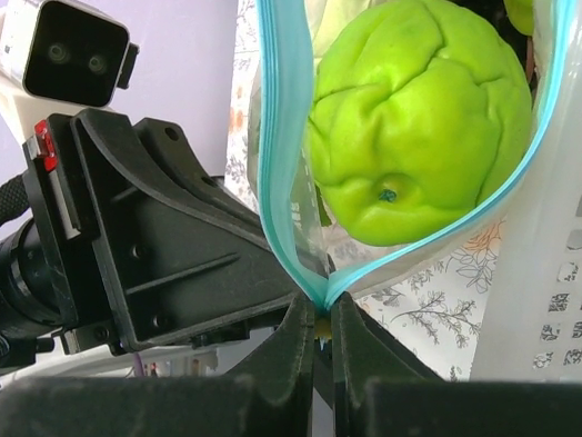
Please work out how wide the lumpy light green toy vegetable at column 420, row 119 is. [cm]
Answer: About 7.2 cm across.
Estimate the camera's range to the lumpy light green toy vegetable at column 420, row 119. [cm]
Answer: About 11.3 cm.
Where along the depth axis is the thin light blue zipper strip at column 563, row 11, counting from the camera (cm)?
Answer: That's 11.4 cm.
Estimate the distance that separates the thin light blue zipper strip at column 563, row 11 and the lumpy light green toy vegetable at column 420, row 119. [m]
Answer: I'd say 0.048 m.
